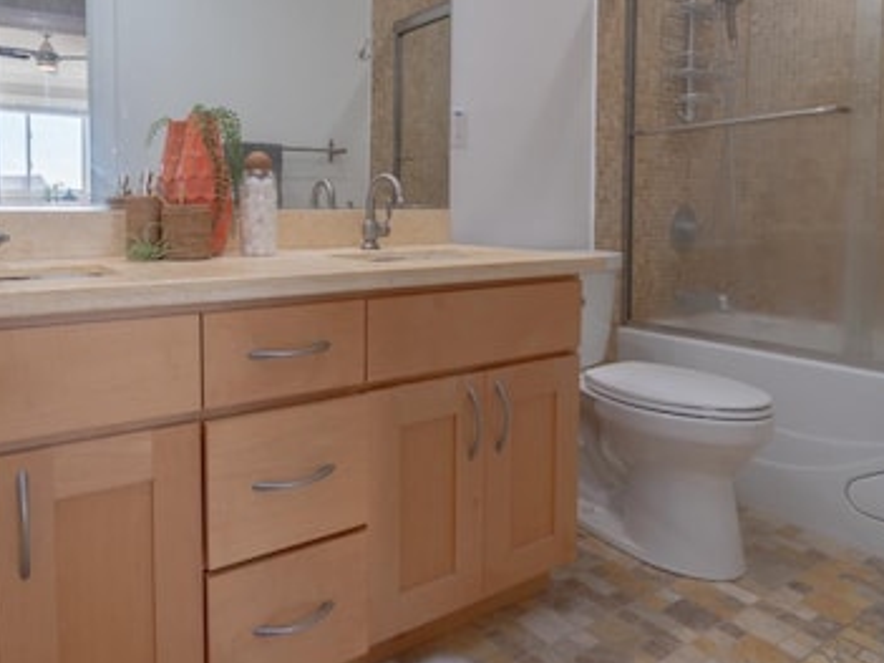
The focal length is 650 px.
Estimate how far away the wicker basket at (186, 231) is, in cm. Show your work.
Edges: (186, 203), (186, 259)
Actual size ≈ 11.9 cm
Size in pixels = 259 - 203 = 56 px
Depth = focal length · actual size / size in pixels = 650 · 11.9 / 56 = 138.1 cm
